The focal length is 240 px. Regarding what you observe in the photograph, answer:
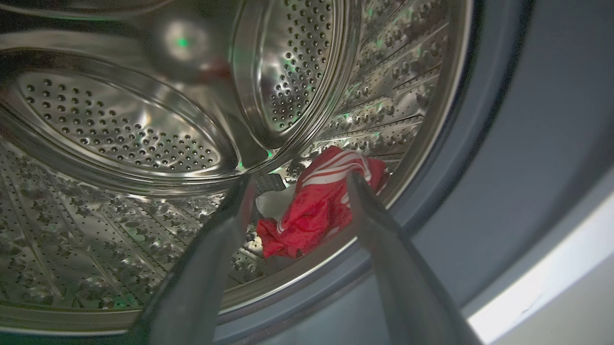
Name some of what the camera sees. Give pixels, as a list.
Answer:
- smooth grey gasket (527, 143)
- drum (120, 129)
- crumpled red garment (316, 211)

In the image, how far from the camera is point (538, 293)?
0.176 meters

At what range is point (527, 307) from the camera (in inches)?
7.13

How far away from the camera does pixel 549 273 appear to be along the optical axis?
0.169 m

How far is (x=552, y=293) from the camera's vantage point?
17.2 cm
